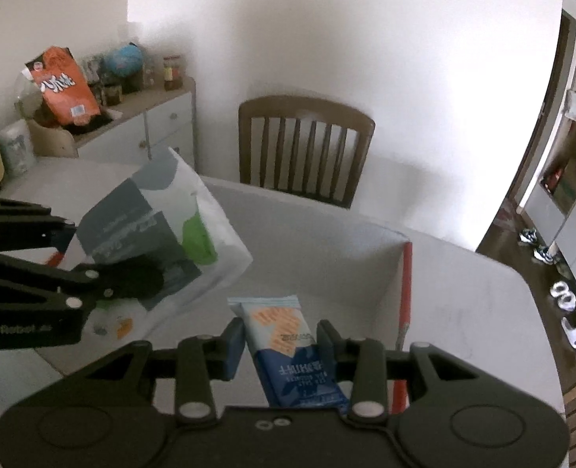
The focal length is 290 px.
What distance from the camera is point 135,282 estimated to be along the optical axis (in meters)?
0.134

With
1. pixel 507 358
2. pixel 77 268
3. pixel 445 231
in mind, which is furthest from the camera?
pixel 445 231

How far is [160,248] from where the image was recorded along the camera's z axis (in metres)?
0.142

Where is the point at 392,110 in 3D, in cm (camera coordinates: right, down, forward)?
(35.5, -42.9, 90.3)

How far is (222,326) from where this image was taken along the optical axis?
0.911ft

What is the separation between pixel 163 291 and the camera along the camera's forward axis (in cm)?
15.0

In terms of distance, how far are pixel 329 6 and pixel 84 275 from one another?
1.012m

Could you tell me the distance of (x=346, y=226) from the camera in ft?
0.851

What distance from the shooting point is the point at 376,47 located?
78.6 cm

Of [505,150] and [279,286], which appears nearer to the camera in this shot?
[279,286]

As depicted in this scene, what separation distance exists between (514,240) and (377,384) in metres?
2.530

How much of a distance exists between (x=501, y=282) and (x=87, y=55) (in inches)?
54.13

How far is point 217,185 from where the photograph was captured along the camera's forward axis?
27.7 cm

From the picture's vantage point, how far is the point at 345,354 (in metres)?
0.096

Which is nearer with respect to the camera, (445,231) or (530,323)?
(530,323)

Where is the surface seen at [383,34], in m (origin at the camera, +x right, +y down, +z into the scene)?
(0.304, -0.648, 0.753)

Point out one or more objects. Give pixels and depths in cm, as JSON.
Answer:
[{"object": "blue snack packet", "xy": [294, 350], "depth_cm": 12.8}]

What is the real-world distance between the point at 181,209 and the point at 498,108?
1083 millimetres
